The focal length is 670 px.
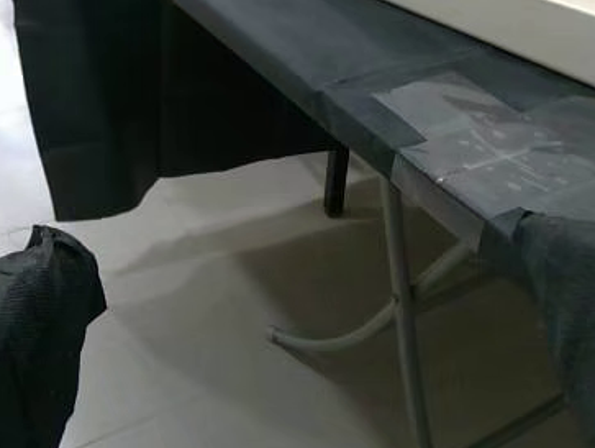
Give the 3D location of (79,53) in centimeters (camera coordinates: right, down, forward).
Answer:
(-28.9, -22.6, 86.2)

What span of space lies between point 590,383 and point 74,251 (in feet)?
0.23

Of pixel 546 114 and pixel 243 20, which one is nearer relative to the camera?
pixel 546 114

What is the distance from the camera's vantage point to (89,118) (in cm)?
93.0

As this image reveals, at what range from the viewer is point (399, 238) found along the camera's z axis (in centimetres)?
69.5

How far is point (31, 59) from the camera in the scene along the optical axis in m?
0.86

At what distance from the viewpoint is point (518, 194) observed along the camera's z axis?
278 mm

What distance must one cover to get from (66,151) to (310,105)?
0.69 meters

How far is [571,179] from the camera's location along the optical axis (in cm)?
28.7

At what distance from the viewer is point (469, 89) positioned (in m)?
0.35

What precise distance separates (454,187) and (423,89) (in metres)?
0.09

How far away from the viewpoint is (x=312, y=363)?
1102 millimetres

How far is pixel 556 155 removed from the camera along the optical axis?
30.3cm

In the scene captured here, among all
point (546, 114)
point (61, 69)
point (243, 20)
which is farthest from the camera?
point (61, 69)

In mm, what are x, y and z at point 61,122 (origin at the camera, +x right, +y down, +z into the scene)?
(-334, -144, 925)

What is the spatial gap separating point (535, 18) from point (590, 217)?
0.512 feet

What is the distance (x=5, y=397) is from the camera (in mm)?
72

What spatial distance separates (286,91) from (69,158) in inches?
26.32

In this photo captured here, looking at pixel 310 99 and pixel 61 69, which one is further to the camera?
pixel 61 69

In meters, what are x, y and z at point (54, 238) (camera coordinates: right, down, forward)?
(-0.034, 0.002, 0.092)

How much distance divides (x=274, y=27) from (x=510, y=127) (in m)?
0.17

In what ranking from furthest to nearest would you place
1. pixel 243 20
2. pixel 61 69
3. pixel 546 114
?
pixel 61 69 > pixel 243 20 > pixel 546 114
